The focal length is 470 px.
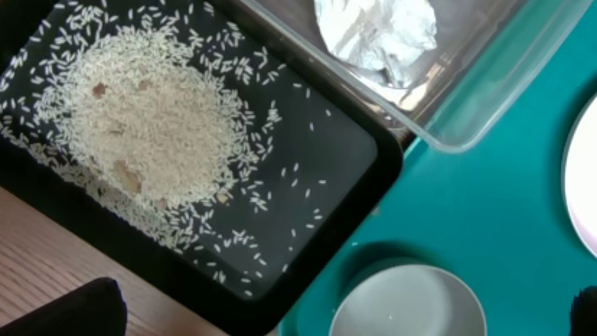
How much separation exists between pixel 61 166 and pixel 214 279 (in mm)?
140

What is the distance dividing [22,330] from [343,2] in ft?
0.914

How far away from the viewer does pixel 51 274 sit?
0.381 metres

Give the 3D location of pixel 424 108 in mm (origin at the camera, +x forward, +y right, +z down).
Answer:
(350, 97, -45)

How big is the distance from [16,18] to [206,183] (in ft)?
0.563

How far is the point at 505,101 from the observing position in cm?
25.3

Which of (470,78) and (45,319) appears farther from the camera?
(470,78)

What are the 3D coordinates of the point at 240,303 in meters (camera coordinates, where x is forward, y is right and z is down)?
(0.386, -0.045, 0.107)

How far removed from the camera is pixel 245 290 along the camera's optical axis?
38.5 cm

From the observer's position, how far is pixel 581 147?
359 mm

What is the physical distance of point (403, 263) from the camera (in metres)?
0.359

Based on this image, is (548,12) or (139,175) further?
(139,175)

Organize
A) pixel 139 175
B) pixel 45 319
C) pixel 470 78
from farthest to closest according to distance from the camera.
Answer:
1. pixel 139 175
2. pixel 470 78
3. pixel 45 319

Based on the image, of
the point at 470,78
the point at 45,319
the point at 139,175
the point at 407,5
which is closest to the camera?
the point at 45,319

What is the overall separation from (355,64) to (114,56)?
171 millimetres

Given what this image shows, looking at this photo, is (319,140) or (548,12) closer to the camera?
(548,12)

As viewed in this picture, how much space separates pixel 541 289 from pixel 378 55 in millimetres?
251

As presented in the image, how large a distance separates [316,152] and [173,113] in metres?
0.109

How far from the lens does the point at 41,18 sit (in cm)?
33.7

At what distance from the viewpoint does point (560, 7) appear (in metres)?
0.260

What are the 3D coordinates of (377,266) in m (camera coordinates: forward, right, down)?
(0.371, 0.063, 0.077)

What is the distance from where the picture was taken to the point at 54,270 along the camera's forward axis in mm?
380

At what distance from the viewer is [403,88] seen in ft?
1.125
